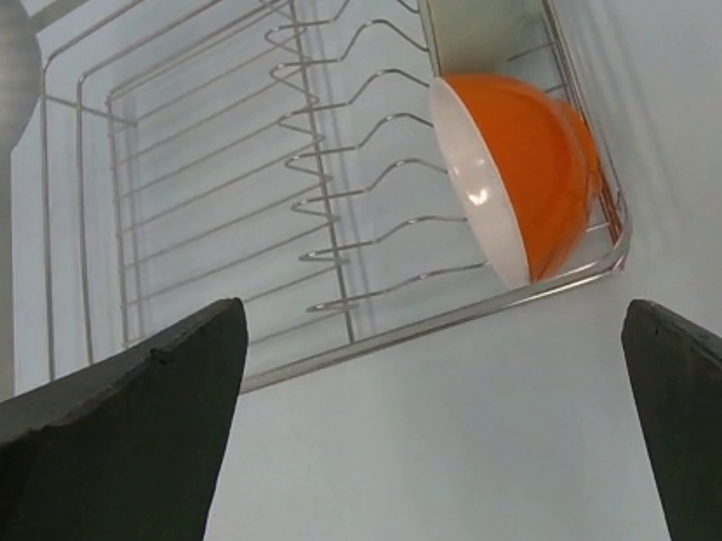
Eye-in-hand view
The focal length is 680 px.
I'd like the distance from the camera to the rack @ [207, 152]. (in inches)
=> 21.8in
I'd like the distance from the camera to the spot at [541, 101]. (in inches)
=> 12.1in
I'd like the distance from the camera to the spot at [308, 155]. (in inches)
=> 19.7in
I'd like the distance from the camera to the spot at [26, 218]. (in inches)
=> 26.0in
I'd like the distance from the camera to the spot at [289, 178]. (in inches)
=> 19.9in
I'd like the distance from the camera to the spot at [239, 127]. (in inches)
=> 21.3in
